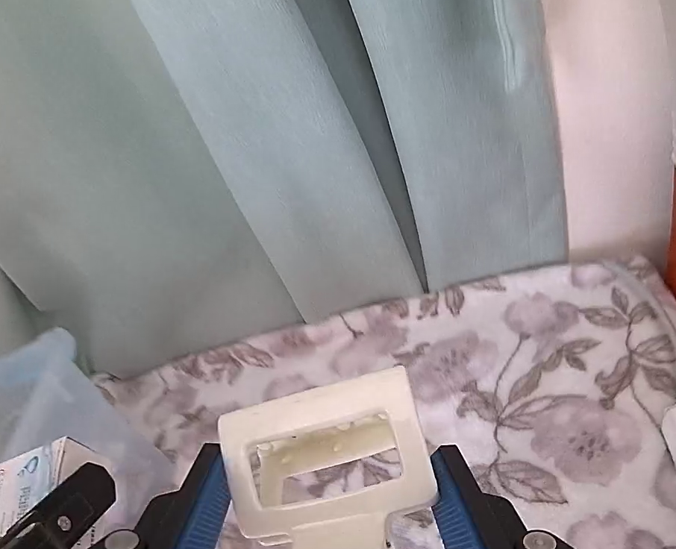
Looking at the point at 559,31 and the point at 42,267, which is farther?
the point at 42,267

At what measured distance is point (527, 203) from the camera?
0.335m

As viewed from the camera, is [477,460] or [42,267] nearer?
[477,460]

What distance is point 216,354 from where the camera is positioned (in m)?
0.447

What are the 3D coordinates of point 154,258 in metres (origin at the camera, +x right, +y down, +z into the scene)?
(-0.152, -0.016, 0.362)

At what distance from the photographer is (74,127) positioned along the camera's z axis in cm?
27.1

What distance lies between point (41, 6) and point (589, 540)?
0.463 metres

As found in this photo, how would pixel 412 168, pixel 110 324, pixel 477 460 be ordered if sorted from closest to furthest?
pixel 477 460 → pixel 412 168 → pixel 110 324

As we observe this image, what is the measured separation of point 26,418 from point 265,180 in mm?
220

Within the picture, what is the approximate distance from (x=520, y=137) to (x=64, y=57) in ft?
1.029

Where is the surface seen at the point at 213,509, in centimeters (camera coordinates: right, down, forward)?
(-2.9, 5.4, 9.5)

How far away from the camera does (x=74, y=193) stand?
305 millimetres

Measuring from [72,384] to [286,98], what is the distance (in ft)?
0.776

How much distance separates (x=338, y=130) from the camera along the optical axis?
0.901 feet

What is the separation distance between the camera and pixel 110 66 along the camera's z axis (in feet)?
0.818

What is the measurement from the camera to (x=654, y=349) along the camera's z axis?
271 mm

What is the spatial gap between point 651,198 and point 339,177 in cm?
25.9

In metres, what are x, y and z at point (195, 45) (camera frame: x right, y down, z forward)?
(-0.079, -0.133, 0.230)

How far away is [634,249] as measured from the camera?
0.349 meters

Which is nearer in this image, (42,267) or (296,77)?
(296,77)

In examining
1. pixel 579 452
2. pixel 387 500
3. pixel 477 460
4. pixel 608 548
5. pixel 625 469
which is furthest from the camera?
pixel 477 460

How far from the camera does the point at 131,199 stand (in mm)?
318

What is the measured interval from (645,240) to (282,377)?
0.352m
